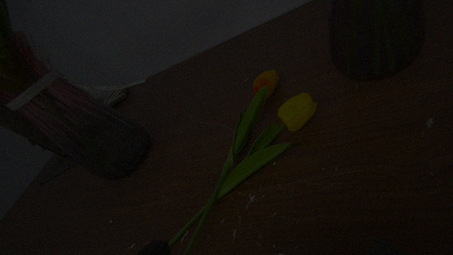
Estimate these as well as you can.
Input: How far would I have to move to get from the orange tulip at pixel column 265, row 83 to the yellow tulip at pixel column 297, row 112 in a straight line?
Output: 95 mm
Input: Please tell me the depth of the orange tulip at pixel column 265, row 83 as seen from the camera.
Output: 323 mm
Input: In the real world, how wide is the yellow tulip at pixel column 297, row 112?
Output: 43 mm
